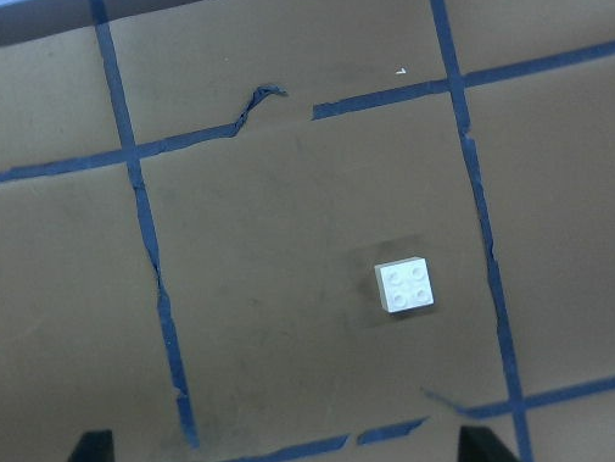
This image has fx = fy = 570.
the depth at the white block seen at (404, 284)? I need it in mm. 390 mm.
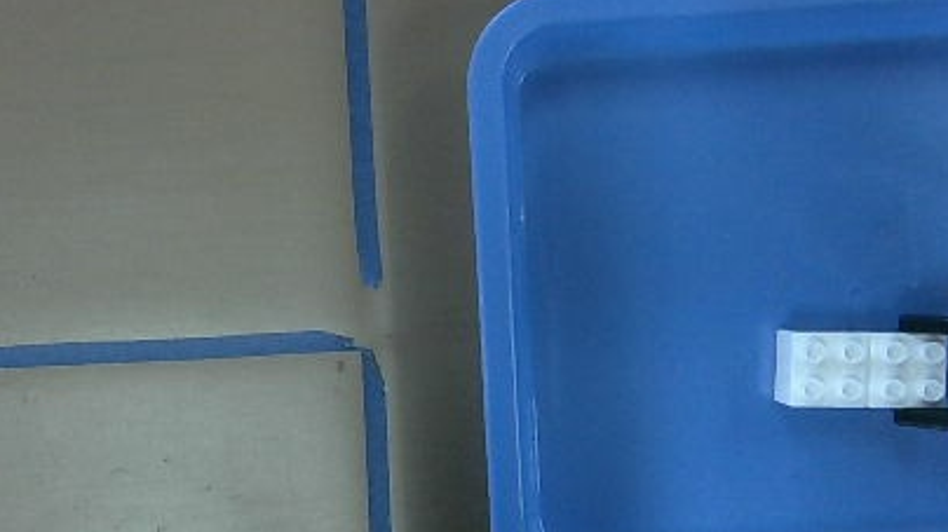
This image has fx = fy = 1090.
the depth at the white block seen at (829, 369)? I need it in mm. 467 mm.
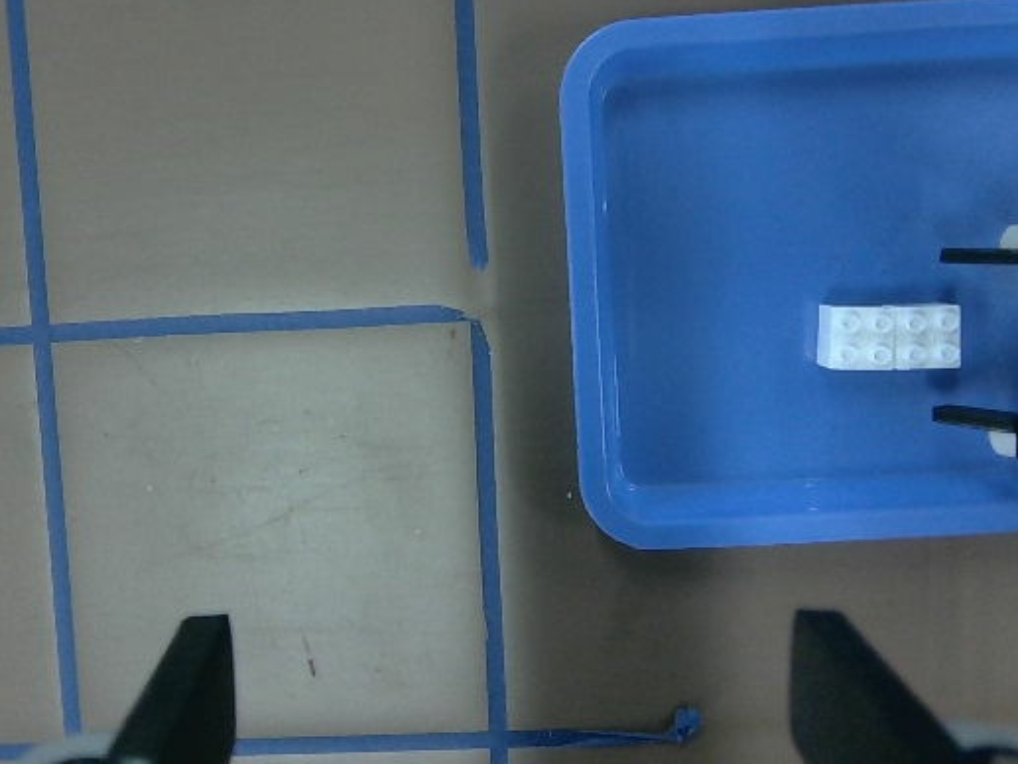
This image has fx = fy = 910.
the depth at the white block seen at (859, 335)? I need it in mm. 467 mm.
